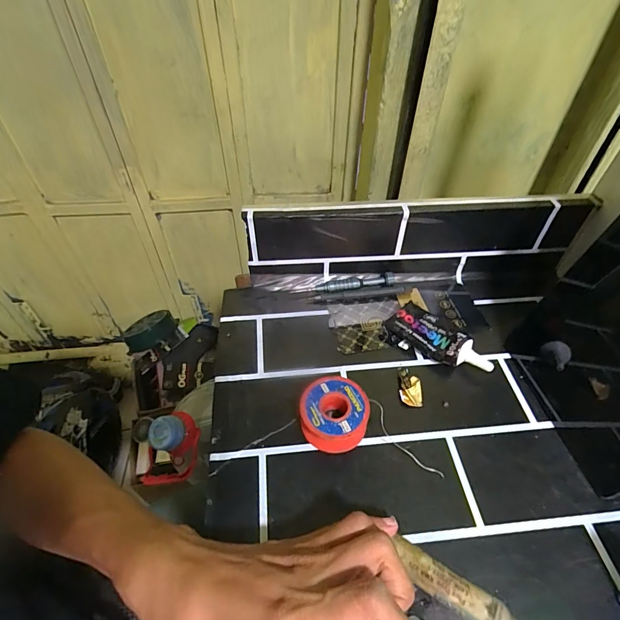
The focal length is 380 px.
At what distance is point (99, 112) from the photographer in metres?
0.777

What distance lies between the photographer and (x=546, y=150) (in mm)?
783

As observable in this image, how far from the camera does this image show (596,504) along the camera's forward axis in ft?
0.905

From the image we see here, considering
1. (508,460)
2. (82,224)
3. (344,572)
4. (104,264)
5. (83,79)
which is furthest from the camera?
(104,264)

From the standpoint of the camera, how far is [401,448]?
30.1 centimetres

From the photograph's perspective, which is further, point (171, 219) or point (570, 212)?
point (171, 219)

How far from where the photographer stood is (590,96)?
0.723 metres

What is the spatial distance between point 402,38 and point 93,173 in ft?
2.316

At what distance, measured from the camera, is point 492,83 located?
677 mm

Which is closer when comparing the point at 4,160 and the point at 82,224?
the point at 4,160

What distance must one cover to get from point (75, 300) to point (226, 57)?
0.808 m

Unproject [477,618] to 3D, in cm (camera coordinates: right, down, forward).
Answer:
(9.3, 17.1, 21.1)

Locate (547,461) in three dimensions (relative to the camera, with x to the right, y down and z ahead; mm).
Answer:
(186, 119, 297)

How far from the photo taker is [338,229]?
0.377 meters

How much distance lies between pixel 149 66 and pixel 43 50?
0.180 m

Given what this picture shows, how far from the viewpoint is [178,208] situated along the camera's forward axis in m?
0.961

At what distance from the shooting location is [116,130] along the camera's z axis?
806 millimetres

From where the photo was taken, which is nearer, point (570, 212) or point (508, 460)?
point (508, 460)

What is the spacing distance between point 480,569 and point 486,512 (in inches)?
1.44

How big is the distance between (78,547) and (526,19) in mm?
873

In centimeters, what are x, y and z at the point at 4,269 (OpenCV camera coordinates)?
(-83.4, -11.1, 103.5)

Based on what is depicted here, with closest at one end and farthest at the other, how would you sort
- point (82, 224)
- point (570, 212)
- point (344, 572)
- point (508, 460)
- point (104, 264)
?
1. point (344, 572)
2. point (508, 460)
3. point (570, 212)
4. point (82, 224)
5. point (104, 264)

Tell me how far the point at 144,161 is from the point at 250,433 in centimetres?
77.3
